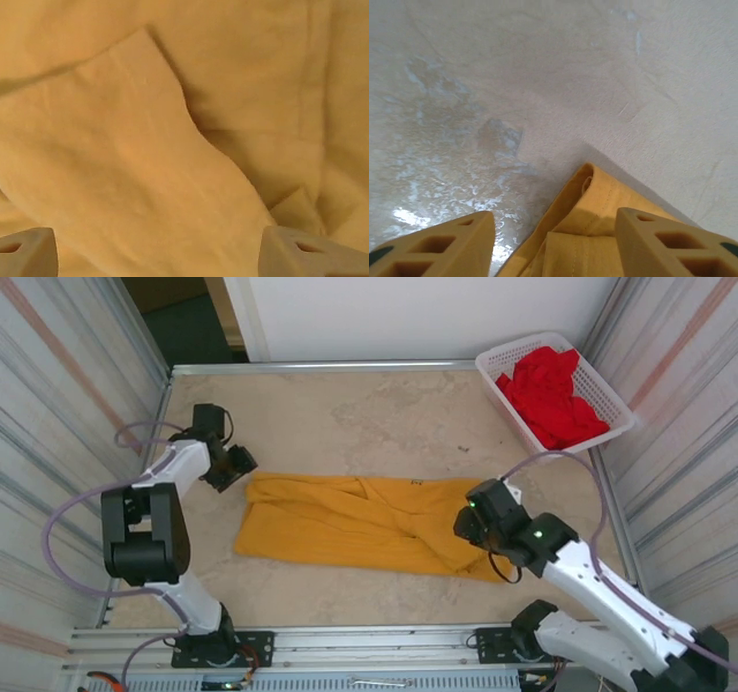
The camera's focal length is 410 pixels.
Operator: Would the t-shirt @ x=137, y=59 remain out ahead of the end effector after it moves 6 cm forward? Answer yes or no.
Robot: Yes
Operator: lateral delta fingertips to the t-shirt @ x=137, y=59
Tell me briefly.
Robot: Just about 1.2 cm to the left.
